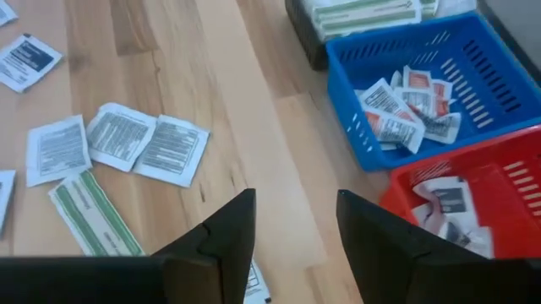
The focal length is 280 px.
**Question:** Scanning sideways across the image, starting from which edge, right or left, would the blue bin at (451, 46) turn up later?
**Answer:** left

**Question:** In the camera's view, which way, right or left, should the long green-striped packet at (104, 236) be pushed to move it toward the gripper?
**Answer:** right

